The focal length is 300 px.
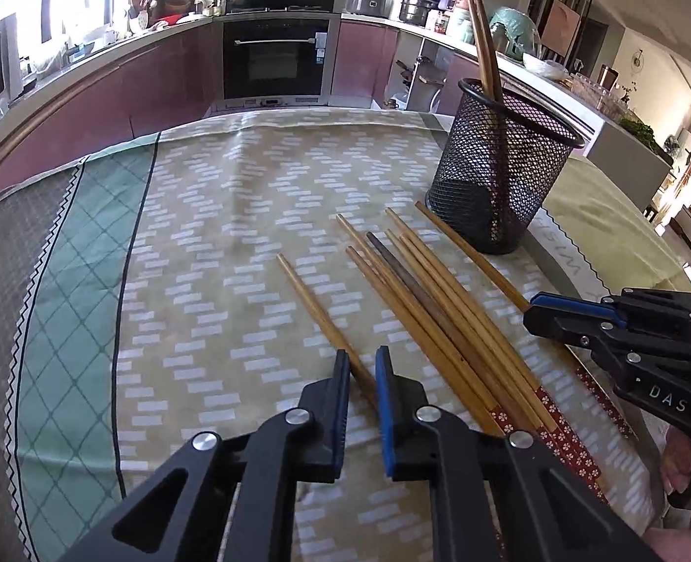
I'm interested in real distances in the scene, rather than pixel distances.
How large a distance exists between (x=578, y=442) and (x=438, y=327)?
0.355 ft

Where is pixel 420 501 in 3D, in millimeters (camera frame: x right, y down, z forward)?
(29, 90, 97)

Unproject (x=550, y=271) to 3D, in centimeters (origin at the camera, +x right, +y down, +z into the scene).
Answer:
(15.3, -0.7, 18.9)

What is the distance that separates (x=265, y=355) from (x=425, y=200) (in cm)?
15.9

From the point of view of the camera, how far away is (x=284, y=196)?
0.200 meters

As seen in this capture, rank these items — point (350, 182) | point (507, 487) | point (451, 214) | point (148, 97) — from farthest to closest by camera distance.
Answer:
point (148, 97)
point (350, 182)
point (451, 214)
point (507, 487)

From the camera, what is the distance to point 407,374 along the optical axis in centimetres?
13.3

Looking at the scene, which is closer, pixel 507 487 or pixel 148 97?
pixel 507 487

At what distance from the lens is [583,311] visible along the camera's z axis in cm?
12.3

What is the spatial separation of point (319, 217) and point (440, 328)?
101 mm

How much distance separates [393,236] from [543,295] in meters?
0.099

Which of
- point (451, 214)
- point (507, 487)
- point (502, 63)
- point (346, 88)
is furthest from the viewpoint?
point (346, 88)

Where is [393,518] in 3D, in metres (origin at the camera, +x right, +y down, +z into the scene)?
(0.017, 0.094, 0.092)

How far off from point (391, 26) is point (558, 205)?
211.5 centimetres

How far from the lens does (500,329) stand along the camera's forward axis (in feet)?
0.503

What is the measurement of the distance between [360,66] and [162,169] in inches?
89.85

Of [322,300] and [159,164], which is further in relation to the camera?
[159,164]

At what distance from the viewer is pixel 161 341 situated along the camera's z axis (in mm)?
125

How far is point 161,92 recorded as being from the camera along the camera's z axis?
94.1cm

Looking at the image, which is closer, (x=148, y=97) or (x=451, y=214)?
(x=451, y=214)

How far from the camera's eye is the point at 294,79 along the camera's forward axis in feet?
6.196

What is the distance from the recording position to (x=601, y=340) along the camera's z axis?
102 millimetres

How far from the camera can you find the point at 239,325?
0.138m
